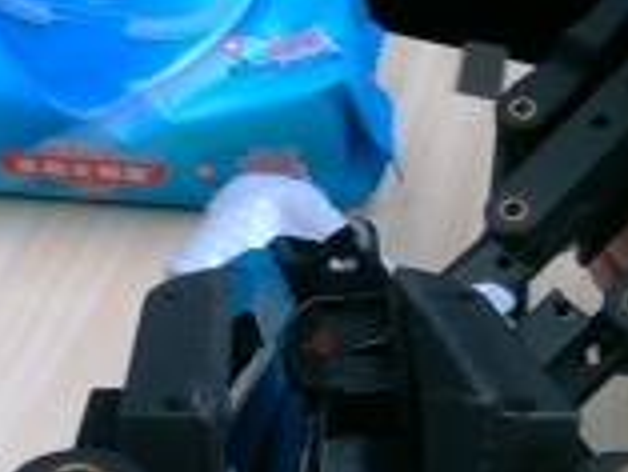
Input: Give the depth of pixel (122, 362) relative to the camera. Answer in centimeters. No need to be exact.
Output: 28 centimeters
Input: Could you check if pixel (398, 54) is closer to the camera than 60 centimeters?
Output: yes
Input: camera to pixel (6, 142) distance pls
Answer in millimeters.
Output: 296 millimeters
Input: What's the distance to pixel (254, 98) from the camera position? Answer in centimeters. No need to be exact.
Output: 30 centimeters
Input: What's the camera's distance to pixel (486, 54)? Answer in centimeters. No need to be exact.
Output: 44 centimeters
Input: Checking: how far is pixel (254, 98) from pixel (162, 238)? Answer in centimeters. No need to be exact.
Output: 6 centimeters
